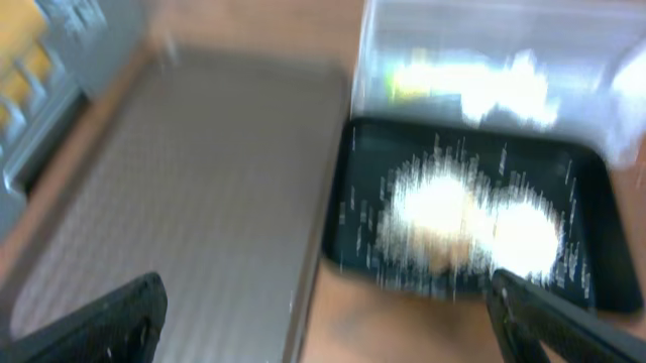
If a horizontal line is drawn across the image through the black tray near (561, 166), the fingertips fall below it.
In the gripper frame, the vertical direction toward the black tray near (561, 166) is down.
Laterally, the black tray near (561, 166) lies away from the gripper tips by 10.7 inches right.
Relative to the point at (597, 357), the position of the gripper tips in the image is higher.
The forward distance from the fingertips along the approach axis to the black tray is 10.7 inches.
